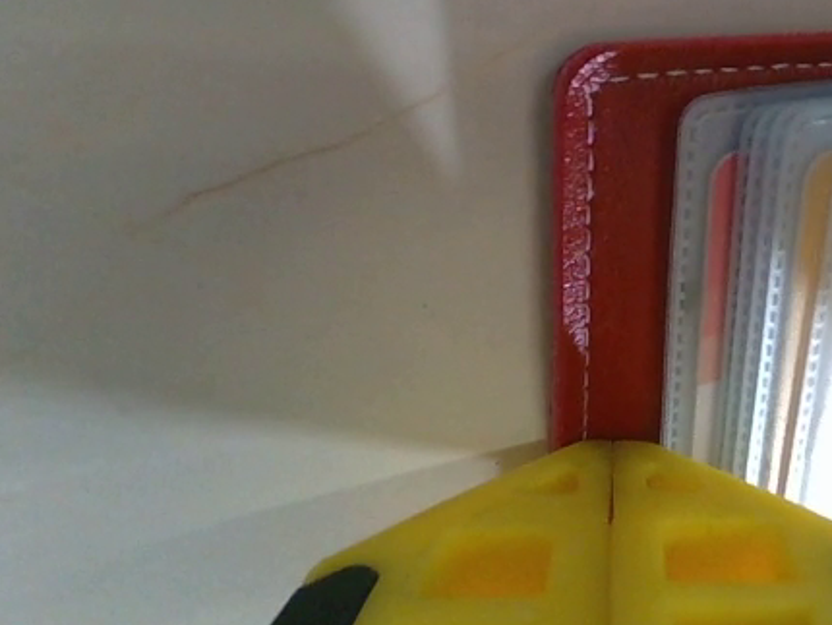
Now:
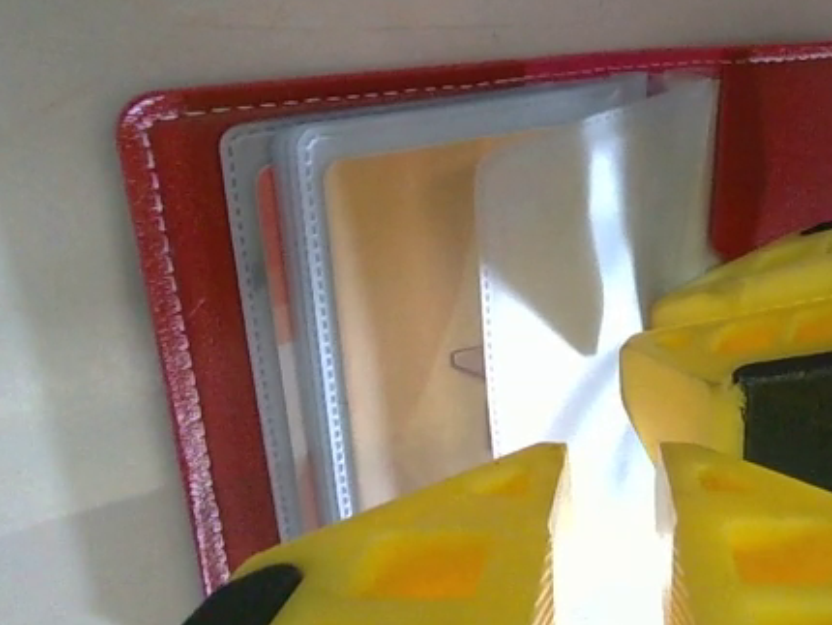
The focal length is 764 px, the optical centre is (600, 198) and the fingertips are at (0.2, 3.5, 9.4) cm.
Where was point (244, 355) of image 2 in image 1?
[654, 390]
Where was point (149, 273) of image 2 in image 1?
[565, 276]
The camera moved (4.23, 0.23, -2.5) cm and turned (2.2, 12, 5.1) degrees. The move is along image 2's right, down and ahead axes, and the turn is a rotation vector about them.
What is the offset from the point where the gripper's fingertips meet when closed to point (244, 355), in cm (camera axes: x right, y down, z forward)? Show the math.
Same point in image 1: (654, 390)
Lens distortion: small
With the camera's turn undone = (654, 390) rotated by (-2.2, -12, -5.1) degrees = (512, 424)
Shift in x = 512 − 244 = 268 px
Pixels from centre = 512 − 600 = -88 px
Depth = (focal length × move right − pixels from centre × move ahead) / shift = (764 × 4.23 − (-88) × (-2.5)) / 268 = (3231.72 − 220) / 268 = 3011.72 / 268 = 11.2 cm
Right of the camera = (x − centre x) × depth / focal length = (244 − 600) × 11.2 / 764 = -5.2 cm
Down from the camera = (y − centre y) × depth / focal length = (355 − 198) × 11.2 / 764 = 2.3 cm
From the fingertips = (right, down, depth) − fingertips = (-5.2, 2.3, 11.2) − (0.2, 3.5, 9.4) = (-5.4, -1.2, 1.8) cm
Would the fingertips close on that exact spot? no
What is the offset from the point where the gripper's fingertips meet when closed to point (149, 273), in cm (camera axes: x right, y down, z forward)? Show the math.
Same point in image 1: (565, 276)
Lens distortion: small
With the camera's turn undone = (565, 276) rotated by (-2.2, -12, -5.1) degrees = (409, 319)
Shift in x = 409 − 149 = 260 px
Pixels from centre = 409 − 600 = -191 px
Depth = (focal length × move right − pixels from centre × move ahead) / shift = (764 × 4.23 − (-191) × (-2.5)) / 260 = (3231.72 − 477.5) / 260 = 2754.22 / 260 = 10.6 cm
Right of the camera = (x − centre x) × depth / focal length = (149 − 600) × 10.6 / 764 = -6.3 cm
Down from the camera = (y − centre y) × depth / focal length = (273 − 198) × 10.6 / 764 = 1.0 cm
From the fingertips = (right, down, depth) − fingertips = (-6.3, 1.0, 10.6) − (0.2, 3.5, 9.4) = (-6.5, -2.5, 1.2) cm
Would the fingertips close on that exact spot? no
